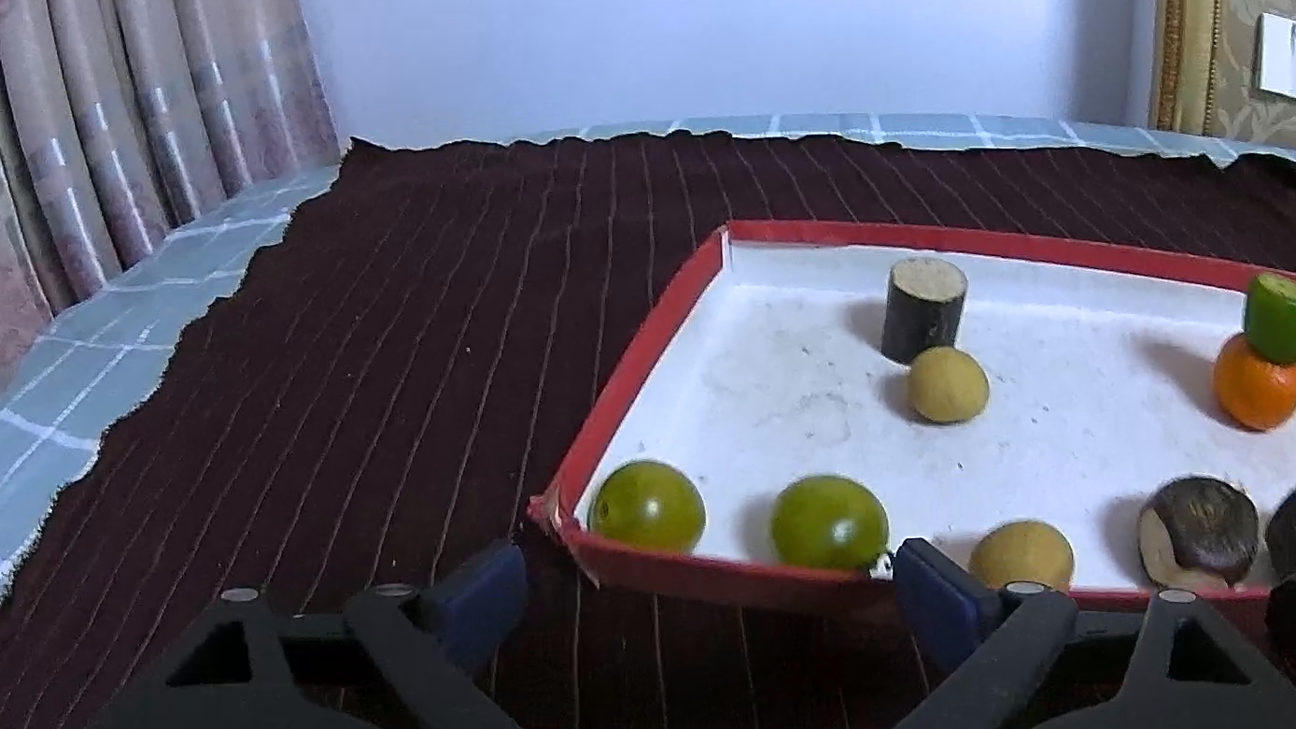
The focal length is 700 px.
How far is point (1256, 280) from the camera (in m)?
0.205
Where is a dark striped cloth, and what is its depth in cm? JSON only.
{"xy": [402, 370], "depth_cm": 31.6}
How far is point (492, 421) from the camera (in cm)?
27.8
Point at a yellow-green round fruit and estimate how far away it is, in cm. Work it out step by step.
Location: (647, 505)
Edges: (598, 491), (705, 518)
Apparent span = √((705 - 598)² + (518 - 491)²) = 110 px
Real span ≈ 3.2 cm
Distance from the camera = focal length × real span / apparent span = 700 × 3.2 / 110 = 20.4 cm
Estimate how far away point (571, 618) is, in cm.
19.9
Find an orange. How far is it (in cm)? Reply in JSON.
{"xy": [1259, 391], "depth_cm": 20.9}
